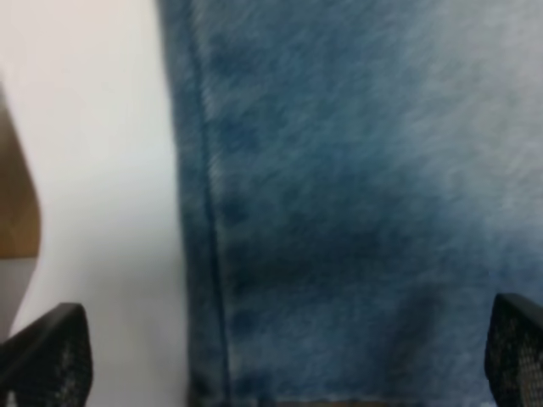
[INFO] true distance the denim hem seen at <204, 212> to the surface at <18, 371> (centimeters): 6
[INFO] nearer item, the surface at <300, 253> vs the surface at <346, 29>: surface at <346, 29>
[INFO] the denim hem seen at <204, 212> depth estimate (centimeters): 13
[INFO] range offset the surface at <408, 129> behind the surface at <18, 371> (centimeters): 5
